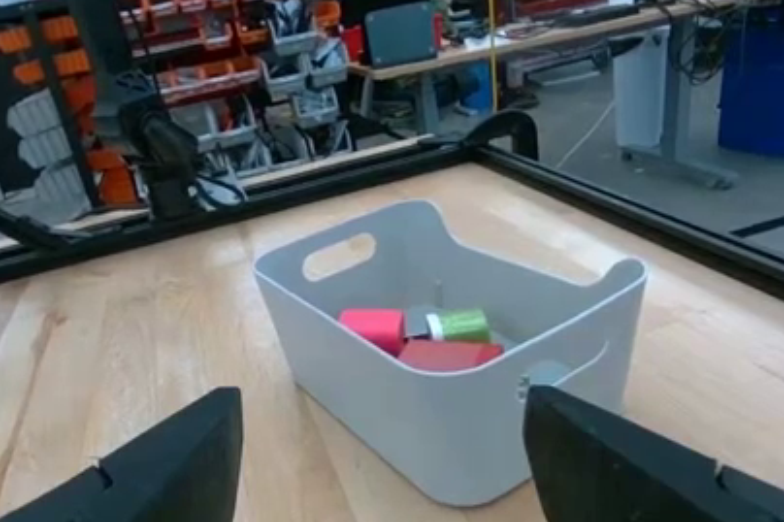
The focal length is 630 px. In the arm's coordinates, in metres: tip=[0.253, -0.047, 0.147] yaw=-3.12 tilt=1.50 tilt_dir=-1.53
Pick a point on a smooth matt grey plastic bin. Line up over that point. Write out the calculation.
Smooth matt grey plastic bin: pixel (437, 420)
Spot straight below the gripper: below the picture
Offset right in the picture ~ 0.020 m
Offset up in the picture ~ 0.124 m
Picture right, in the arm's axes = (cos(yaw), sin(yaw)) = (cos(-3.12), sin(-3.12)) = (-1.000, -0.022)
Picture up, in the arm's axes = (-sin(yaw), cos(yaw)) = (0.022, -1.000)
Move = offset right * picture right + offset up * picture up = 0.020 * (-1.000, -0.022) + 0.124 * (0.022, -1.000) = (-0.017, -0.124) m
Goal = tip + move = (0.253, -0.047) + (-0.017, -0.124) = (0.236, -0.171) m
Distance to move = sqrt((-0.017)**2 + (-0.124)**2) = 0.125 m
Lined up before the move (within 0.02 m)? 0.125 >= 0.02, so no
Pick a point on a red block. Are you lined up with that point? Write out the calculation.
Red block: pixel (377, 323)
Spot straight below the gripper: below the picture
Offset right in the picture ~ 0.003 m
Offset up in the picture ~ 0.259 m
Picture right, in the arm's axes = (cos(yaw), sin(yaw)) = (cos(-3.12), sin(-3.12)) = (-1.000, -0.022)
Picture up, in the arm's axes = (-sin(yaw), cos(yaw)) = (0.022, -1.000)
Move = offset right * picture right + offset up * picture up = 0.003 * (-1.000, -0.022) + 0.259 * (0.022, -1.000) = (0.003, -0.259) m
Goal = tip + move = (0.253, -0.047) + (0.003, -0.259) = (0.256, -0.306) m
Distance to move = sqrt(0.003**2 + (-0.259)**2) = 0.259 m
Lined up (within 0.02 m)? 0.259 >= 0.02, so no
